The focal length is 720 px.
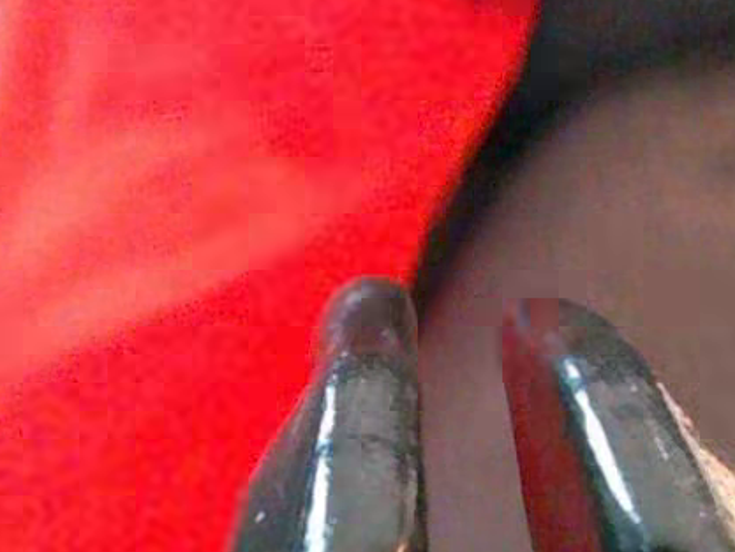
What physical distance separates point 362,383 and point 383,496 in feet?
0.04

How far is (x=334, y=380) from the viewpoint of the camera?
0.231 ft

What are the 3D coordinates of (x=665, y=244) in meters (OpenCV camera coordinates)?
(0.107, -0.011, 0.257)

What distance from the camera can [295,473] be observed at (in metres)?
0.06

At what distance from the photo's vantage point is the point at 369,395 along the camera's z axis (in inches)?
2.65

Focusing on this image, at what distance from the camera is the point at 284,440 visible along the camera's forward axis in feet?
0.22

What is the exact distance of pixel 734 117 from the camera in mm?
307

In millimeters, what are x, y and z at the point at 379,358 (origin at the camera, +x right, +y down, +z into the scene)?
(1, 9, 74)

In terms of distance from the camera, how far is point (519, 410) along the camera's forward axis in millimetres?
85

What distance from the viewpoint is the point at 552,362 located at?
2.92 inches

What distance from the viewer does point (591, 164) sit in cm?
30.0

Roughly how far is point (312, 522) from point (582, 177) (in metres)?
0.26

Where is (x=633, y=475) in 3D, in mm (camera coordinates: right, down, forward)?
(23, 17, 61)

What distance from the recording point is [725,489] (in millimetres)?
60
